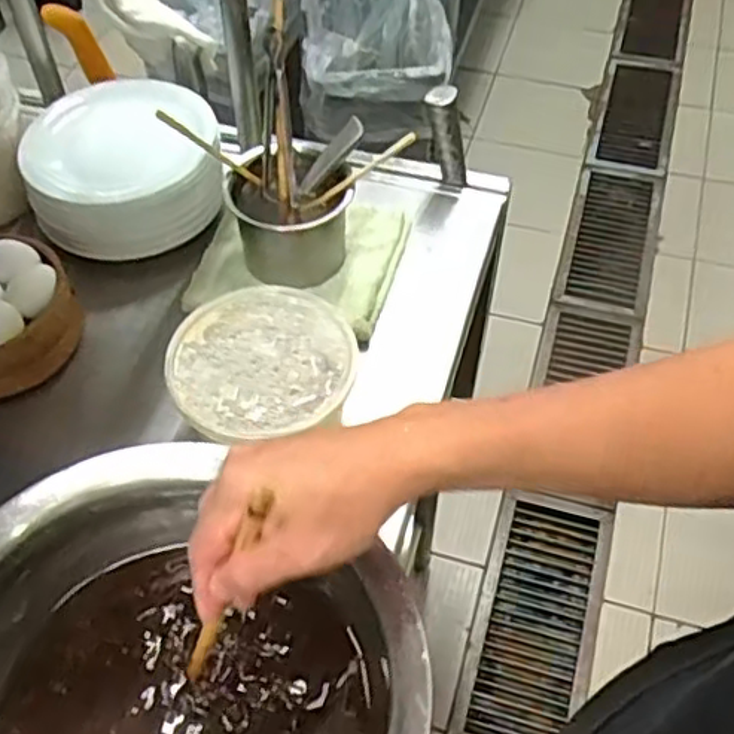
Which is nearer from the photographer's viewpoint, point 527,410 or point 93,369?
point 527,410

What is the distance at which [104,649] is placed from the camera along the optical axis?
536 millimetres

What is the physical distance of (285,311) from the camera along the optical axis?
0.69 m

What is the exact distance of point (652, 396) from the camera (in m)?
0.41

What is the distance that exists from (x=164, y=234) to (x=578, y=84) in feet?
6.42

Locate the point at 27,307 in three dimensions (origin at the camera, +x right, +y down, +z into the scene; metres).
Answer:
(-0.294, -0.051, 0.721)

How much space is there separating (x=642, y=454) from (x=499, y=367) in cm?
145.5

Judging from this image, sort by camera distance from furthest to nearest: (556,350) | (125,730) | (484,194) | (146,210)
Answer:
1. (556,350)
2. (484,194)
3. (146,210)
4. (125,730)

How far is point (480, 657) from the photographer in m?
1.46

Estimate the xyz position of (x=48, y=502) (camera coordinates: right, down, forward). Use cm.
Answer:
(-19.7, 8.4, 51.0)

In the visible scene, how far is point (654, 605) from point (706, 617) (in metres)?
0.09

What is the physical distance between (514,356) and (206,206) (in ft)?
3.88

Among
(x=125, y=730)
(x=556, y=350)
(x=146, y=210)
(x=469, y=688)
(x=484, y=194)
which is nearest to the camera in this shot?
(x=125, y=730)

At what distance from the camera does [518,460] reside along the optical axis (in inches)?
16.29

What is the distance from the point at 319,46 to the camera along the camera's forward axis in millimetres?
1561

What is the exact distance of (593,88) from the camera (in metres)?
2.44

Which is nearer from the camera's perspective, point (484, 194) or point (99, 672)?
point (99, 672)

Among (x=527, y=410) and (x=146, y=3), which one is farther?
(x=146, y=3)

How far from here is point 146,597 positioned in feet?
1.84

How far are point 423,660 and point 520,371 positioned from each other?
1456 mm

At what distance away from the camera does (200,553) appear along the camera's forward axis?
0.43 m

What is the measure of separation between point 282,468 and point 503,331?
5.002ft

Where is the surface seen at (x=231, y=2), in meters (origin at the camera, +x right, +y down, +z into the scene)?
(-0.123, -0.329, 0.769)
